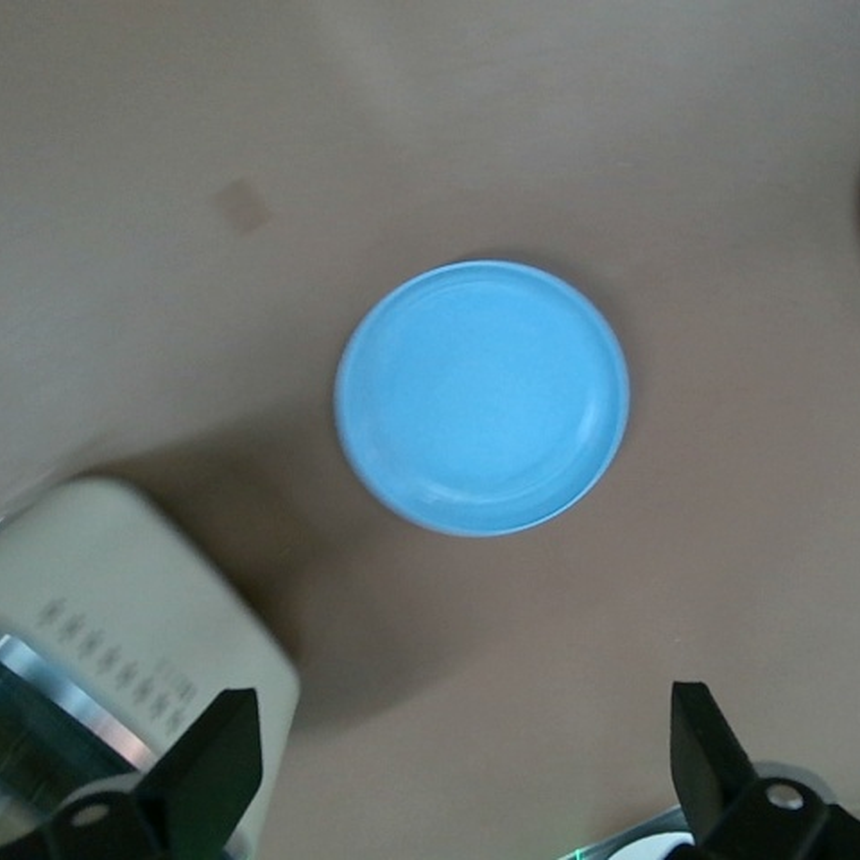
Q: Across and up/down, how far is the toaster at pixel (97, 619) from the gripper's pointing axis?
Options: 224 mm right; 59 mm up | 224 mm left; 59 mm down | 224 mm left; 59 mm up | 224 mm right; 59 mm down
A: 224 mm left; 59 mm down
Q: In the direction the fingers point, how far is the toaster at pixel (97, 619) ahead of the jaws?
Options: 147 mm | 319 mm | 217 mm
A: 217 mm
